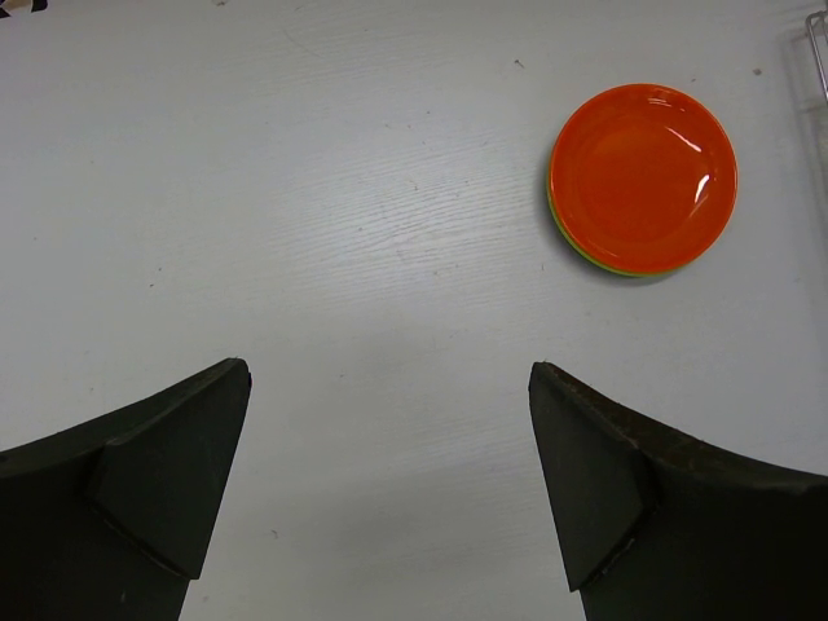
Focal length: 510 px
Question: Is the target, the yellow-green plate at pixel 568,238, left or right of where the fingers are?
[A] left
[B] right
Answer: [B] right

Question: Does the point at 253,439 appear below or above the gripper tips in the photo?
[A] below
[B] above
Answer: [A] below

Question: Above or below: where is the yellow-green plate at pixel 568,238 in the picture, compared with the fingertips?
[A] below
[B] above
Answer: [B] above

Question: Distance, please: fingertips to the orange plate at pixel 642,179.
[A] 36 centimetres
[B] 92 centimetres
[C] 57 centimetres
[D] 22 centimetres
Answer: [A] 36 centimetres

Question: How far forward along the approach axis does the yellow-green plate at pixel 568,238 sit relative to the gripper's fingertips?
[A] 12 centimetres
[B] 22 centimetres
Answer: [B] 22 centimetres

